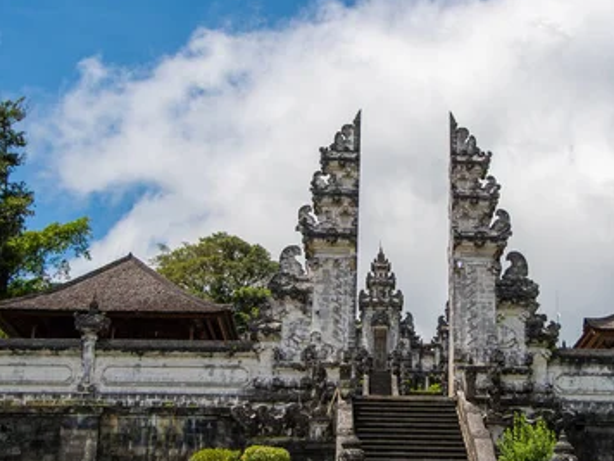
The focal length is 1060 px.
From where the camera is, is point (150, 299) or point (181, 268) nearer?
point (150, 299)

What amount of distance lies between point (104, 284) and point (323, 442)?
26.2 feet

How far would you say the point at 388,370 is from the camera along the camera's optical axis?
95.6 ft

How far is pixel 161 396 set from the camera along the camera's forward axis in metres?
20.3

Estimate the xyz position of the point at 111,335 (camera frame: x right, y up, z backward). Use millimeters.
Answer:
(-4350, -2349, -24045)

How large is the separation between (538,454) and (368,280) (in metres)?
23.5

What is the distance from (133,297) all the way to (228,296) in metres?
20.1

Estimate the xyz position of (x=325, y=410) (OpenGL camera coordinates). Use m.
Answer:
(0.33, -3.26, -19.27)

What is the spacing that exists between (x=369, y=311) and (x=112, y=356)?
18819 millimetres

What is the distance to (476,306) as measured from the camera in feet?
68.2

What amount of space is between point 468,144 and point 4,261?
20894 mm

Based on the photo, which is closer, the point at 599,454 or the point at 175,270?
the point at 599,454

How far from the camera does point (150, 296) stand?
23.7 meters

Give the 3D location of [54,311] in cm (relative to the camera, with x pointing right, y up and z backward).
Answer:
(-535, -172, -2300)

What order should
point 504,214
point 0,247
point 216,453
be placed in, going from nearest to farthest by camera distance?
point 216,453 → point 504,214 → point 0,247

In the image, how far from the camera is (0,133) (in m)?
39.0

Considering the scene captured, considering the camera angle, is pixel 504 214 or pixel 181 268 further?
pixel 181 268

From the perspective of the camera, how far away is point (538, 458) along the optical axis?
16.8 m

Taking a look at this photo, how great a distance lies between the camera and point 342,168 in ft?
72.2

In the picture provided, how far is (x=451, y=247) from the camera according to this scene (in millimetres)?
21615

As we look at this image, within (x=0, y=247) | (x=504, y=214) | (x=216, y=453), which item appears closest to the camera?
(x=216, y=453)

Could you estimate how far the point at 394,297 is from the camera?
38.5 meters

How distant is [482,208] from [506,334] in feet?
8.76
